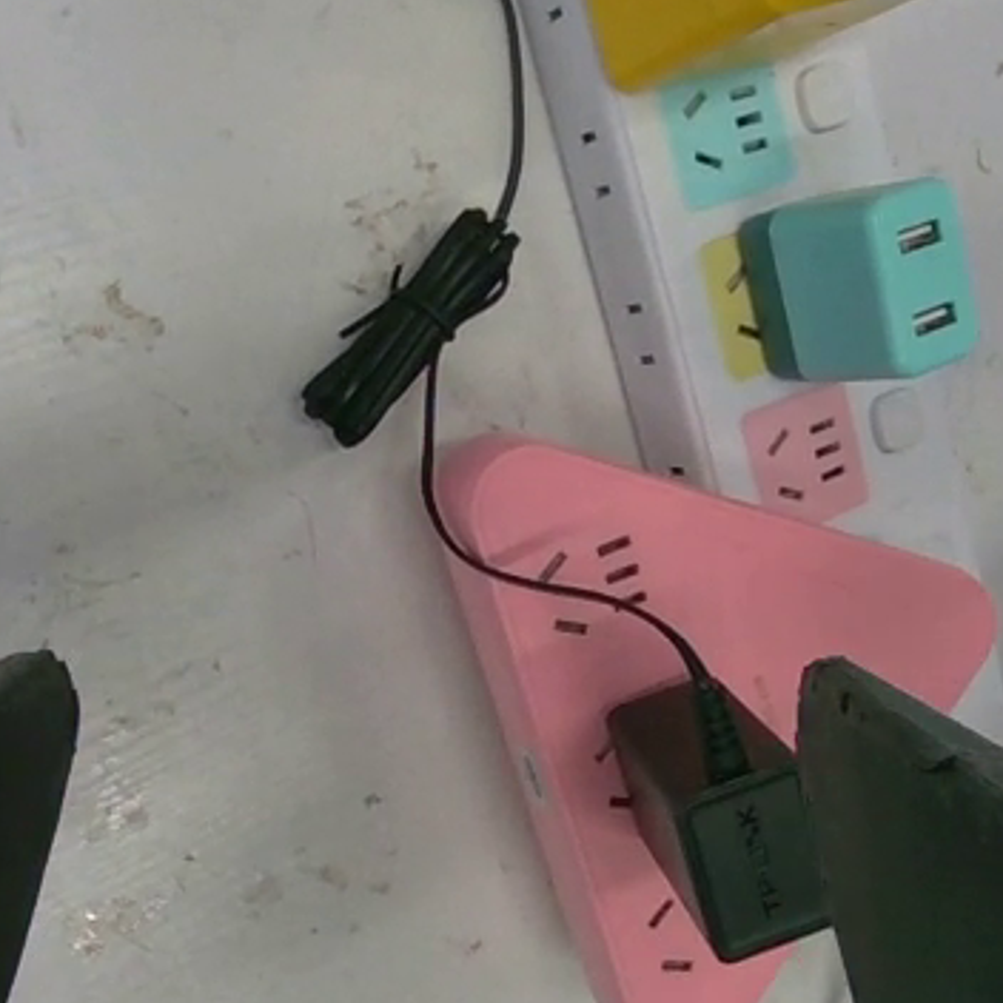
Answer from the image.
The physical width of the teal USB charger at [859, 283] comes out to 0.048 metres.
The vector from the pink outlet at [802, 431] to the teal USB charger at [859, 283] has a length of 0.053 metres.
